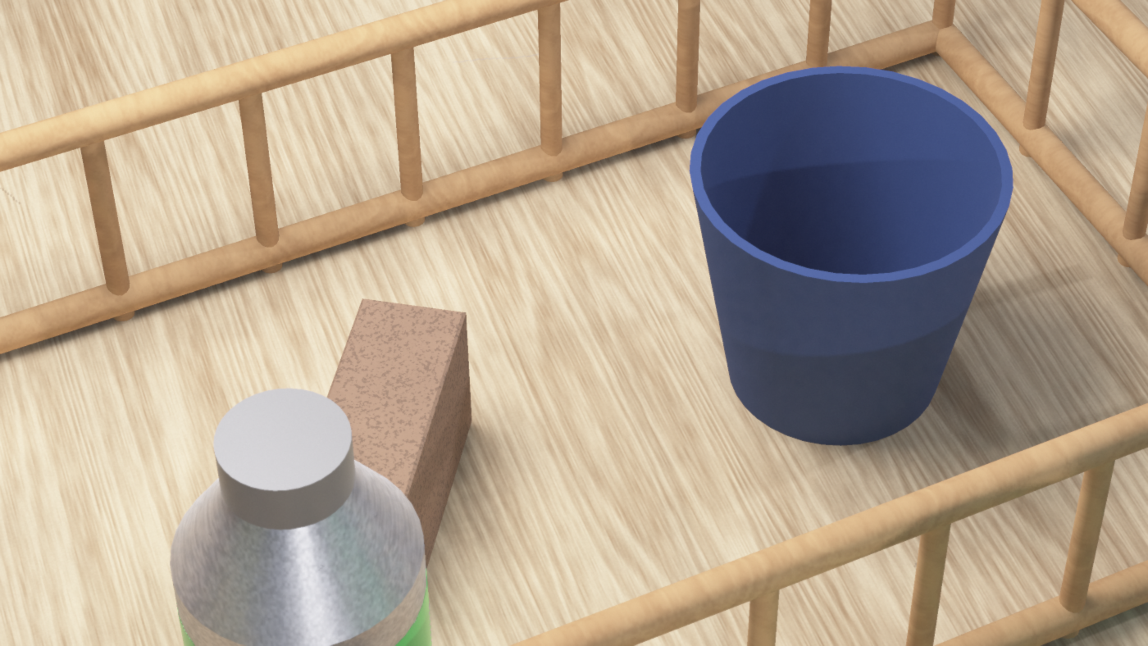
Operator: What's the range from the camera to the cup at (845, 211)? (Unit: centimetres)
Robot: 75.2
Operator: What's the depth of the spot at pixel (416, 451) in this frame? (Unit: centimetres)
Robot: 67.1
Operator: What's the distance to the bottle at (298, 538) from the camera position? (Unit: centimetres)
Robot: 56.9
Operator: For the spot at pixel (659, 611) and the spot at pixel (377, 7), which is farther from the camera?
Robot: spot at pixel (377, 7)
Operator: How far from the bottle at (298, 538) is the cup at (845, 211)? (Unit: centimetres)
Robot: 24.3
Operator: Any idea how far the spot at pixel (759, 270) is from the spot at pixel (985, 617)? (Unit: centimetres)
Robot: 11.0
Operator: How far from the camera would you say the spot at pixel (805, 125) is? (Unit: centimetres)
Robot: 73.4
